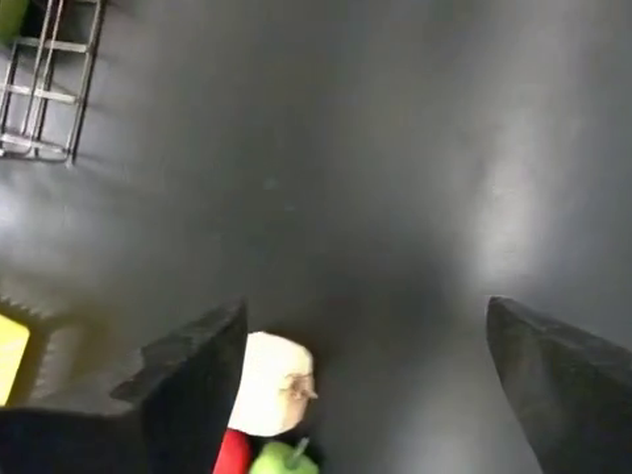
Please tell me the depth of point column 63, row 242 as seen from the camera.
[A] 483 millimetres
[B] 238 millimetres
[B] 238 millimetres
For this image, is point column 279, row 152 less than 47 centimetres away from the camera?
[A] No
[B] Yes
[B] Yes
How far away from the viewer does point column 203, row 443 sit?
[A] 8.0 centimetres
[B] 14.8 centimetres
[A] 8.0 centimetres
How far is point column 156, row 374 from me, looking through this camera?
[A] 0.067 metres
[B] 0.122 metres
[A] 0.067 metres
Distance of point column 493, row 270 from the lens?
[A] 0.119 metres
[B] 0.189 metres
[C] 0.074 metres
[B] 0.189 metres
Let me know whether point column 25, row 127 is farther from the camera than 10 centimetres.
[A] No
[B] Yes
[B] Yes
